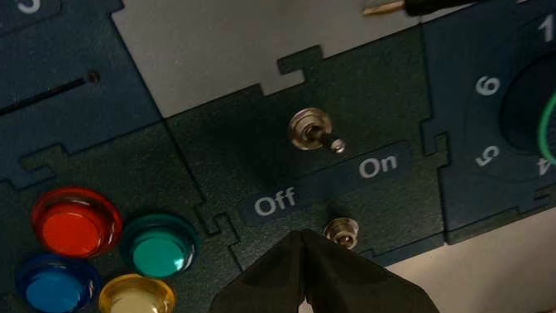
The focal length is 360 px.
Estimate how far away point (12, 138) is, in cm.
12.5
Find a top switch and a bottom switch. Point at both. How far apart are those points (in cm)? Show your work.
Top switch: at (311, 132), depth ≈ 13.6 cm
Bottom switch: at (342, 230), depth ≈ 15.9 cm
Difference in the image plane ≈ 4.4 cm
Depth difference = 15.9 - 13.6 = 2.3 cm
Distance = sqrt(difference in the image plane^2 + depth difference^2) = sqrt(4.4^2 + 2.3^2) = 5.0 cm
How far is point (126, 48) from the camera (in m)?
0.118
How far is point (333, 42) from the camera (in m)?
0.127
